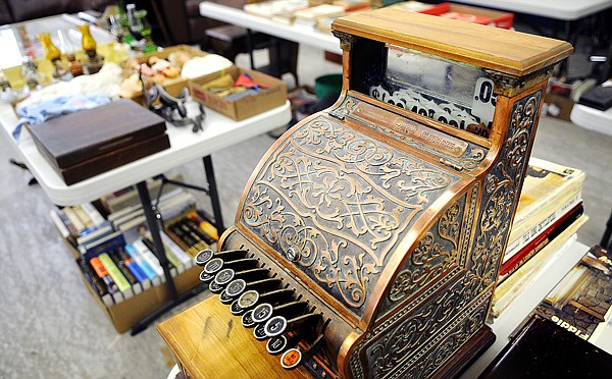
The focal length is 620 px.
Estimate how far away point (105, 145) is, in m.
1.478
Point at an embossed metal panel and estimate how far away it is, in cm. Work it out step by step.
Pixel: (340, 206)
Opposite edges: (240, 220), (458, 179)
Size in pixels = √((458 - 240)² + (220 - 179)²) = 222 px
True size ≈ 37.7 cm
Depth = focal length · true size / size in pixels = 620 · 37.7 / 222 = 105.3 cm
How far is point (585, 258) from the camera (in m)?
1.363
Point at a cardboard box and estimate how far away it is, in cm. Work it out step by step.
Pixel: (144, 300)
Opposite edges: (106, 315), (199, 278)
Size in pixels = √((199 - 106)² + (315 - 278)²) = 100 px
True size ≈ 30.3 cm
Depth = focal length · true size / size in pixels = 620 · 30.3 / 100 = 187.9 cm
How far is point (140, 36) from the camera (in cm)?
241.3
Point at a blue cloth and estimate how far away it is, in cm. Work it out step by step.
Pixel: (56, 109)
Opposite edges: (13, 129), (107, 97)
Size in pixels = √((107 - 13)² + (129 - 97)²) = 99 px
True size ≈ 26.7 cm
Depth = focal length · true size / size in pixels = 620 · 26.7 / 99 = 167.2 cm
